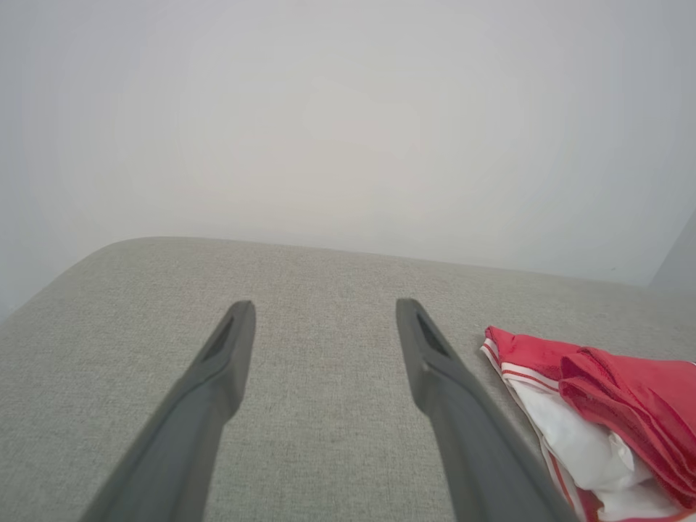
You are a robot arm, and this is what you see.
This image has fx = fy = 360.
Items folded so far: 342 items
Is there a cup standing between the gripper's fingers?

No, there isn't.

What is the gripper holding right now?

Nothing

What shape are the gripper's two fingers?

Long and narrow, with rounded tips

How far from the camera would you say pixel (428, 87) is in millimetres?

Somewhere near 563 millimetres.

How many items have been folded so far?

So far, 342 items have been folded.

